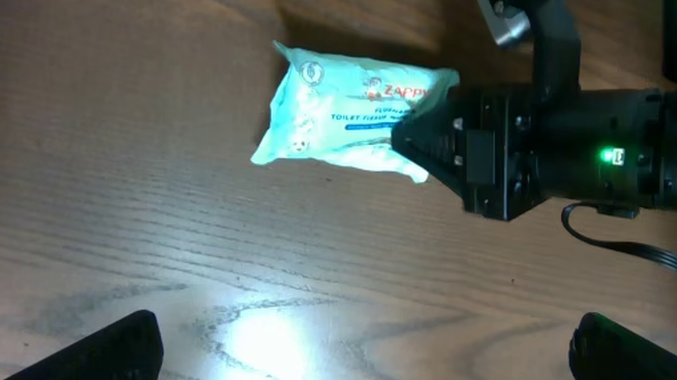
State the lateral offset of the teal wipes pack with respect to the gripper tips. Answer in cm. Leave out the unit. Use signs: + is left. -> 1.2
what's the forward distance to the teal wipes pack from the fingertips along the gripper's pointing direction
Answer in cm. Leave out the unit. -> 19.3
For alignment with the teal wipes pack, how much vertical motion in the tool frame does the gripper need in cm? Leave out the unit. Count up as positive. -> 0.3
